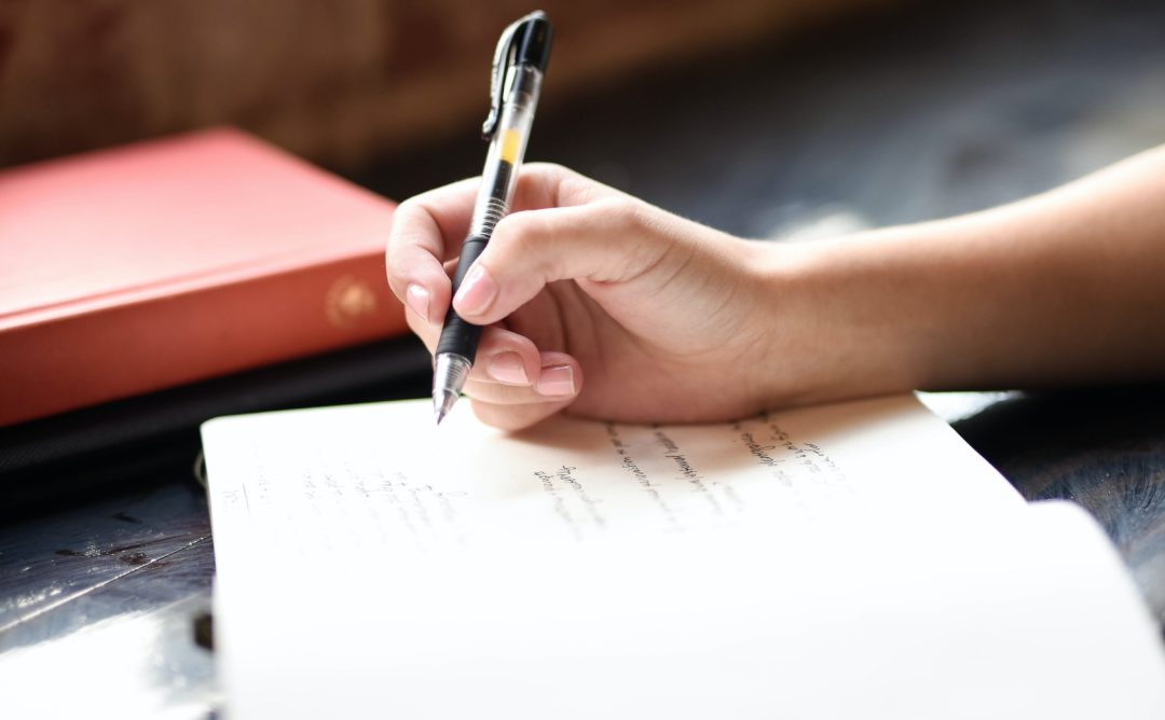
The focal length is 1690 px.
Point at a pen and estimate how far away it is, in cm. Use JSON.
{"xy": [496, 185], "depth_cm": 53.2}
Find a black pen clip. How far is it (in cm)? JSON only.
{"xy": [511, 59], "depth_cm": 55.1}
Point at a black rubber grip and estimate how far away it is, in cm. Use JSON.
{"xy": [453, 322], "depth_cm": 50.2}
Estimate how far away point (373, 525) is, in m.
0.47
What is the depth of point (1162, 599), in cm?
44.5
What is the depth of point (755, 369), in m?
0.54
